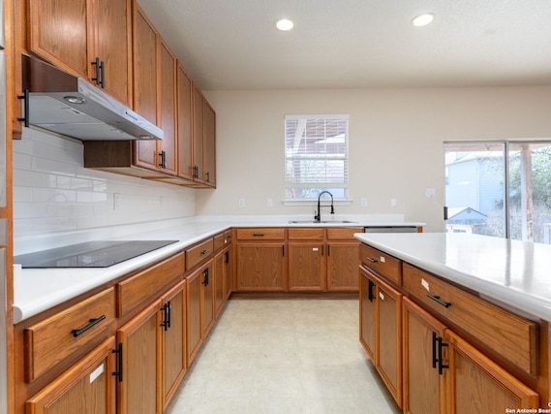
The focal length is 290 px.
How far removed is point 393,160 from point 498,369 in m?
3.47

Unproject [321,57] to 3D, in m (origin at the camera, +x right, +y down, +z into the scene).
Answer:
(0.49, -1.56, 3.05)

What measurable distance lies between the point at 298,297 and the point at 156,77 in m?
2.61

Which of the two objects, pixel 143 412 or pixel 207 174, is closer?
pixel 143 412

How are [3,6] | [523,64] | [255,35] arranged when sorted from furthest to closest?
[523,64]
[255,35]
[3,6]

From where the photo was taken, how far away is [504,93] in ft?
12.5

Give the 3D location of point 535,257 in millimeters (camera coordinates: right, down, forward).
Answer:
(960, 186, 1066)

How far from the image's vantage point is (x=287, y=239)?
130 inches

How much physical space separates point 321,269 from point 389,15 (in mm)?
2470

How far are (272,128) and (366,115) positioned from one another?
4.17 ft

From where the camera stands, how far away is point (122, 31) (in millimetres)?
1676

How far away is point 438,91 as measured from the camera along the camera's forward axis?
3865 millimetres

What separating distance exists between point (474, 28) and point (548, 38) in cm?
83

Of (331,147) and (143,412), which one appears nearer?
(143,412)

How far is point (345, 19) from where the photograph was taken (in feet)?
7.96

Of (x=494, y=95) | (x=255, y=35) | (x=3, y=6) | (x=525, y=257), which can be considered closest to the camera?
(x=3, y=6)

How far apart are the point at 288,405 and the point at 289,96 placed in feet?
11.3

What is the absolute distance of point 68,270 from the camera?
3.35 feet

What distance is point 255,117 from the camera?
154 inches

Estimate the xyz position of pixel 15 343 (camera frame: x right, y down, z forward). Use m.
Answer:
(-0.59, 0.31, 0.67)

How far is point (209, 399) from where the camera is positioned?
1.65 m

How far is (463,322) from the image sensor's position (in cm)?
90

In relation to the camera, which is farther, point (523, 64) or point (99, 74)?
point (523, 64)
